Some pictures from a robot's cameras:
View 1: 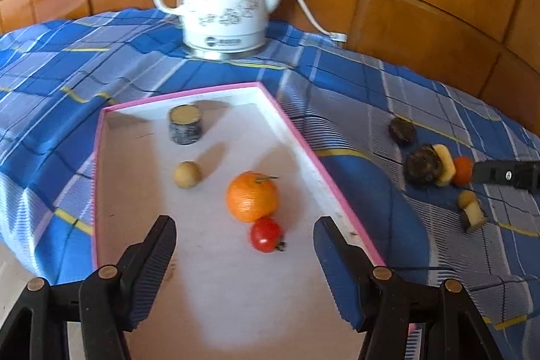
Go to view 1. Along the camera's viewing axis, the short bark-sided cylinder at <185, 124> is 0.252 meters out.
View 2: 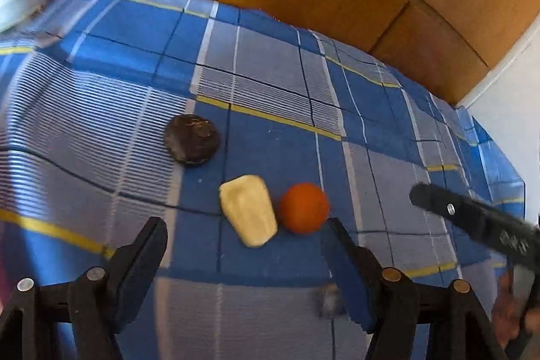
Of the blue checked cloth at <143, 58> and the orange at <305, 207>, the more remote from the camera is the blue checked cloth.
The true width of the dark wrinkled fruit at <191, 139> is 0.041 meters.
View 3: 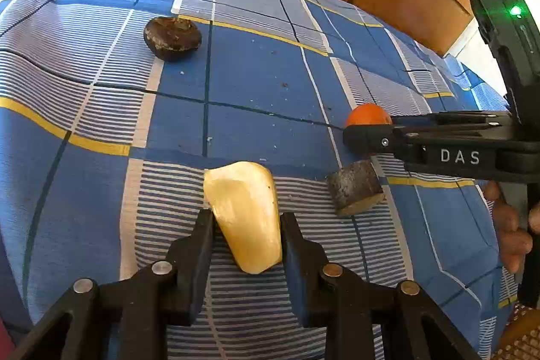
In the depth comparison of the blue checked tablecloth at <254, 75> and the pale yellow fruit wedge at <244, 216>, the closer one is the pale yellow fruit wedge.
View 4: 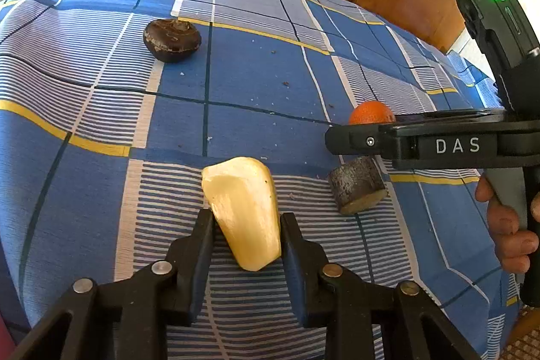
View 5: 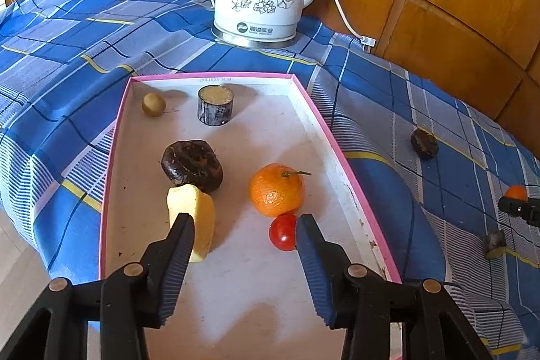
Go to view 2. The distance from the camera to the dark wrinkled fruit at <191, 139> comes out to 0.190 meters.
